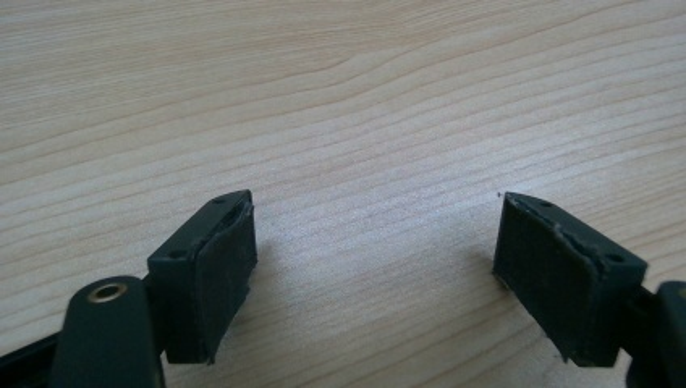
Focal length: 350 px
point (355, 265) depth (from camera):
112 mm.
depth reading for point (308, 251):
114 mm.
point (301, 312) camera distance:
106 mm.
point (541, 16) vs point (280, 128) depth delta:
30 mm.
Distance (point (355, 265), point (541, 16)):
151 mm.
